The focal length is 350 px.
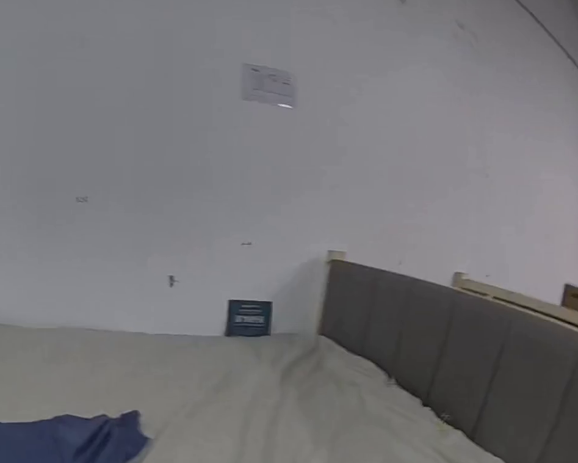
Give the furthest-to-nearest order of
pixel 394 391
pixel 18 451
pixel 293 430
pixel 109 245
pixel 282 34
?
1. pixel 282 34
2. pixel 109 245
3. pixel 394 391
4. pixel 293 430
5. pixel 18 451

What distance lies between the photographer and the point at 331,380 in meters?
0.83

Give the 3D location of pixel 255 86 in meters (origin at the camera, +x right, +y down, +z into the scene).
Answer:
(-0.097, -0.573, 1.326)

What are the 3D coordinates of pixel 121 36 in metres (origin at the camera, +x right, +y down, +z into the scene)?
(-0.553, -0.786, 1.121)

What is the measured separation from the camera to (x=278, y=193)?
1358 millimetres

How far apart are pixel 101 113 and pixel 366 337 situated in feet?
3.82

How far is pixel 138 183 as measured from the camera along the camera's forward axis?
45.32 inches

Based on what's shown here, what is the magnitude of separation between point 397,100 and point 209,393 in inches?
59.12

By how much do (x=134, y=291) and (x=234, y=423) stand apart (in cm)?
74.9

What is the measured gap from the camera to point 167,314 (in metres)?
1.19

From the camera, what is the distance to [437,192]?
1681mm

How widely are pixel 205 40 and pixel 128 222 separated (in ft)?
2.58

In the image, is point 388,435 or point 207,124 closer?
point 388,435

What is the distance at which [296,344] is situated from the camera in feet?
3.68

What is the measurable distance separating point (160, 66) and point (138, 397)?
3.762 feet

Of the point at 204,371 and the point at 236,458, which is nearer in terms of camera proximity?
the point at 236,458

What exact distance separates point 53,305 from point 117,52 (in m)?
0.99

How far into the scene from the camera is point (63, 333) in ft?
3.02

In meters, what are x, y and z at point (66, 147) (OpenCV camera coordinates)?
(-0.749, -0.344, 1.048)

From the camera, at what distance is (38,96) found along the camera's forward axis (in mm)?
1002

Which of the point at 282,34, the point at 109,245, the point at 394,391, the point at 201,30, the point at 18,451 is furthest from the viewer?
the point at 282,34

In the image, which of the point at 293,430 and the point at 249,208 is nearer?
the point at 293,430

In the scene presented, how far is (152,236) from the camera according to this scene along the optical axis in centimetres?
117.2
